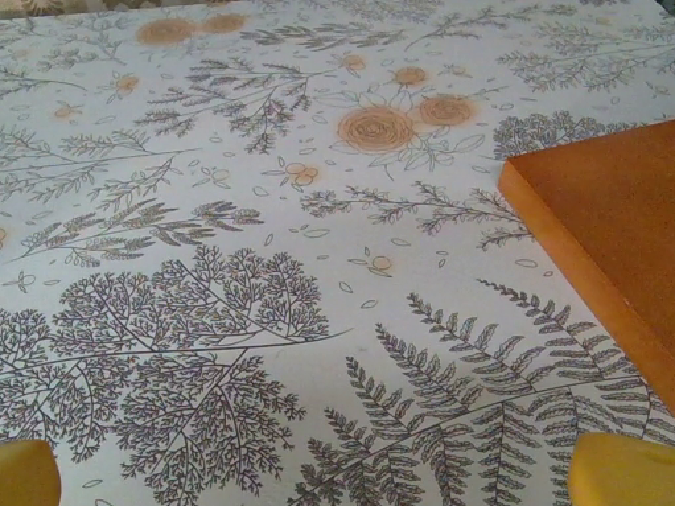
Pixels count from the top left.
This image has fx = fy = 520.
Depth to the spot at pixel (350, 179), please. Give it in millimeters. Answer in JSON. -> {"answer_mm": 252}
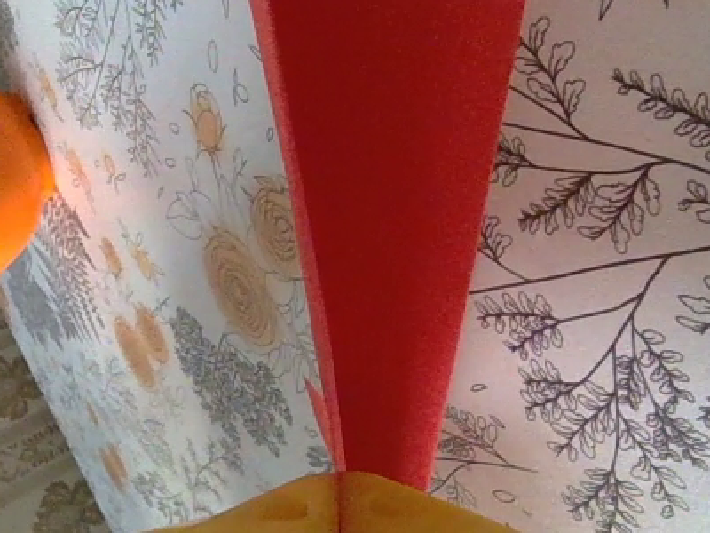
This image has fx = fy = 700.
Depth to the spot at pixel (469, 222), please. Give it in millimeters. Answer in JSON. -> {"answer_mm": 125}
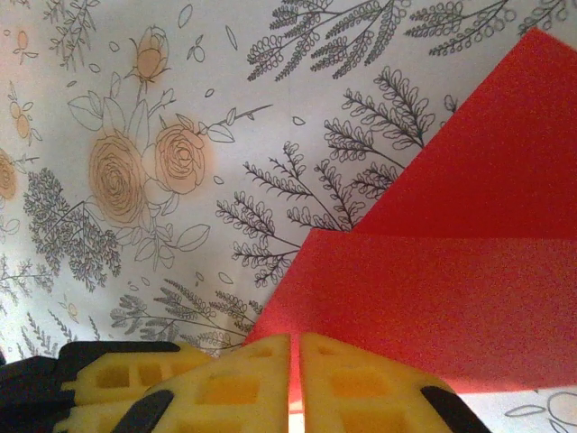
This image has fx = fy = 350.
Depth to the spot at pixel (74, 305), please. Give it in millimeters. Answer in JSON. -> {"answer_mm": 194}
